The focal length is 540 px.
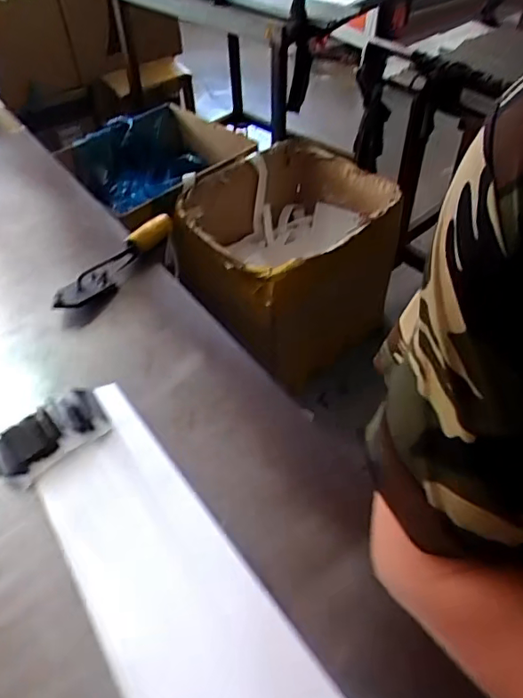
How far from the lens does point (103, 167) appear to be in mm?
1682

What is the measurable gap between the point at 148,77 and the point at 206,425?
2084 millimetres

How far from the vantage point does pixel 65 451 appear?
25.53 inches

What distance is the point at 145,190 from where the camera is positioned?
175.0cm

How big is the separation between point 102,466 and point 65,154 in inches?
51.41

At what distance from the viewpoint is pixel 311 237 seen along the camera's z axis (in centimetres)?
184.7

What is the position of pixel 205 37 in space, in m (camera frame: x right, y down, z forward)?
(-0.268, -1.476, 2.545)

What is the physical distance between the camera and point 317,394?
1.71 m

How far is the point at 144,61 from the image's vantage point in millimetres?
2254

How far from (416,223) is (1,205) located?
138.4 centimetres

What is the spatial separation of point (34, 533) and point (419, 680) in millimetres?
415

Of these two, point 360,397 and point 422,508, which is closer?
point 422,508

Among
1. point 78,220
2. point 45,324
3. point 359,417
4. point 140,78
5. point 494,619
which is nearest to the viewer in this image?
point 494,619

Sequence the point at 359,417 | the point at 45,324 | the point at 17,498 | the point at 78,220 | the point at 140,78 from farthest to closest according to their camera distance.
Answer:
1. the point at 140,78
2. the point at 359,417
3. the point at 78,220
4. the point at 45,324
5. the point at 17,498

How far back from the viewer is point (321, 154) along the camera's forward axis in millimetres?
1660

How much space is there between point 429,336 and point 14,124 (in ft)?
4.34

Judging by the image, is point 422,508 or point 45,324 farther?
point 45,324

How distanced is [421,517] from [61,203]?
94.8cm

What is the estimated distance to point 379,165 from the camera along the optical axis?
1.60 meters

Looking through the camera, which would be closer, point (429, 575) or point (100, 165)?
point (429, 575)

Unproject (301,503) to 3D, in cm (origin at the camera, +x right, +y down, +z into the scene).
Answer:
(4.6, 17.9, 62.2)

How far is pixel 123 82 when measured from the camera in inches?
89.05

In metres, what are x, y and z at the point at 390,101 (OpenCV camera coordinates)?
(0.363, -0.696, 1.512)
